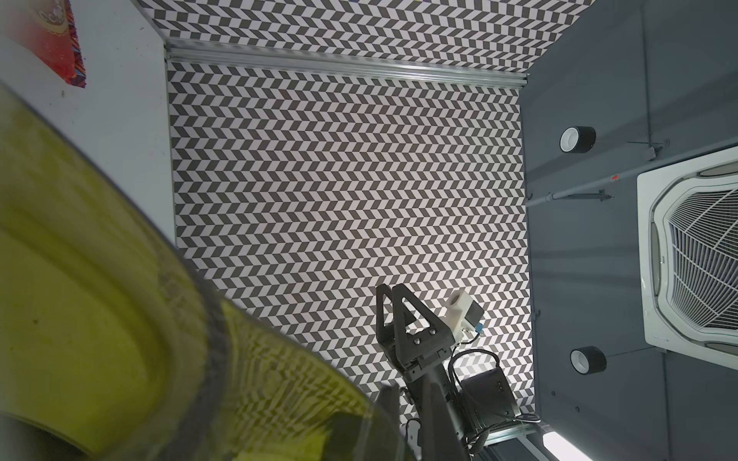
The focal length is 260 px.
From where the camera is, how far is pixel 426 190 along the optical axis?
759mm

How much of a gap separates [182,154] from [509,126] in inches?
36.66

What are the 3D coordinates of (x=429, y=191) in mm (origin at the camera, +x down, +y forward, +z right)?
(-136, 760, 135)

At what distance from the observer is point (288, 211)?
69.6cm

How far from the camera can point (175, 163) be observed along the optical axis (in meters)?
0.652

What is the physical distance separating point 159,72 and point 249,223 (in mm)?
387

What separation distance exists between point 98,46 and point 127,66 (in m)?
0.065

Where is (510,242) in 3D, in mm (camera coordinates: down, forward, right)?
(3, 801, 392)

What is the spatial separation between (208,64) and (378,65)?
1.423 ft

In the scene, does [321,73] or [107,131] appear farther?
[321,73]

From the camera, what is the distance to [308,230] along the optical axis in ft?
2.310

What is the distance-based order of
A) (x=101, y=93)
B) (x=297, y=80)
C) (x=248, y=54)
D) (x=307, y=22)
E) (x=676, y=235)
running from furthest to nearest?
(x=676, y=235), (x=297, y=80), (x=248, y=54), (x=307, y=22), (x=101, y=93)

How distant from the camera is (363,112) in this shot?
2.402ft

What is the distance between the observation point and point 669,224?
3.619ft

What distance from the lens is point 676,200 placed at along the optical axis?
1081mm

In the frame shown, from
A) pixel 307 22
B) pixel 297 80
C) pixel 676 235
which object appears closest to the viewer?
pixel 307 22

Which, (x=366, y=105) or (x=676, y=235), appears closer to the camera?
(x=366, y=105)

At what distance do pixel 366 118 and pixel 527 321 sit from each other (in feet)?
2.442

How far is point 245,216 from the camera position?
678 mm

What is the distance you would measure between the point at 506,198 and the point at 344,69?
584 mm

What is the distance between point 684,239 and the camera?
106.7 centimetres

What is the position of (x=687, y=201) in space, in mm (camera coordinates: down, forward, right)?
(-159, 1058, 1246)

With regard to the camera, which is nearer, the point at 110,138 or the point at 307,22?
the point at 110,138
